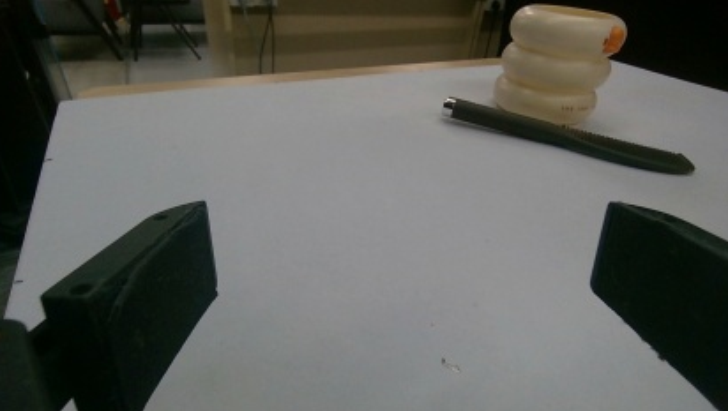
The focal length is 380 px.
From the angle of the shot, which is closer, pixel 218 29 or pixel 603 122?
pixel 603 122

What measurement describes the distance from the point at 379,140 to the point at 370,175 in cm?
6.1

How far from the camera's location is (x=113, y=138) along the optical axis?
294 mm

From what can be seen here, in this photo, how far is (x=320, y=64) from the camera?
5.331ft

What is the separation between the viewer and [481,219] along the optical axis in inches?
9.67

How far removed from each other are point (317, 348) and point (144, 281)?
109 mm

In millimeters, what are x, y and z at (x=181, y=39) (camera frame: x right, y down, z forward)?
(-1545, -1404, 3225)

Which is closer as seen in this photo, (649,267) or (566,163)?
(649,267)

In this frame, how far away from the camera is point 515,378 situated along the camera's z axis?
0.15 metres

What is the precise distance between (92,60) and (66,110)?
300.2 centimetres

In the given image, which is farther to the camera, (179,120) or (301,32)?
(301,32)

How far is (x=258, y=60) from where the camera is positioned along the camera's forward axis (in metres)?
1.51

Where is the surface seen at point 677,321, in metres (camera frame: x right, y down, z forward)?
(0.060, 0.022, 0.073)

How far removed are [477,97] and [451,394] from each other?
369 mm

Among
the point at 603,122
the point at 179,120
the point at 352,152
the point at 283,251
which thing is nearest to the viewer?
the point at 283,251

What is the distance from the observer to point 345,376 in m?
0.15

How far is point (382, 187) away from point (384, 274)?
0.276 feet

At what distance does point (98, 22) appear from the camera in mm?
2698

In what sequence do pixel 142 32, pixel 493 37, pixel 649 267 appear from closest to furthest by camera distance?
pixel 649 267, pixel 493 37, pixel 142 32

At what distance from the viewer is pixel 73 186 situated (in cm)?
24.0

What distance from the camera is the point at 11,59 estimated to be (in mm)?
1038

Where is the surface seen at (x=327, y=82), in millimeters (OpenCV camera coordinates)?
(-43, -145, 452)

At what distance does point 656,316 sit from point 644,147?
1.104ft
